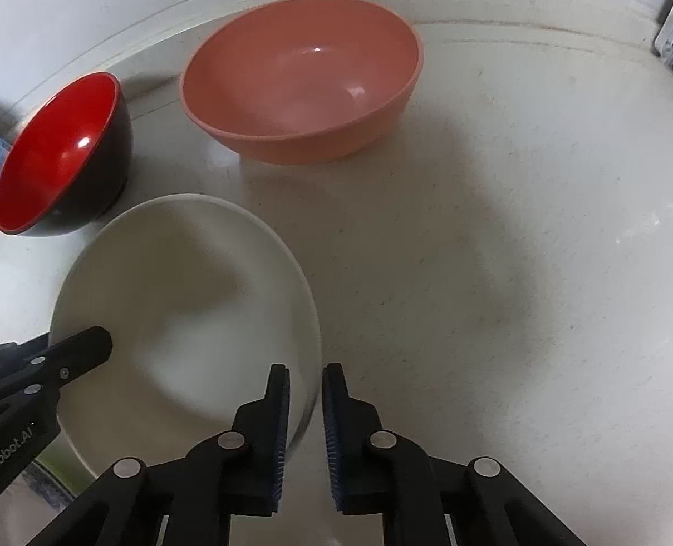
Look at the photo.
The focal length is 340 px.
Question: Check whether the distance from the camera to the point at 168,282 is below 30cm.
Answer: yep

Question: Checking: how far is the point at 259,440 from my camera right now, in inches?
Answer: 3.0in

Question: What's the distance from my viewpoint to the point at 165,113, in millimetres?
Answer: 209mm

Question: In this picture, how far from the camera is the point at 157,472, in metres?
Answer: 0.061m

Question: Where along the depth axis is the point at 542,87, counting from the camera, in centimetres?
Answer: 18.4cm

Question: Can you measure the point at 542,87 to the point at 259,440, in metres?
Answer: 0.264m

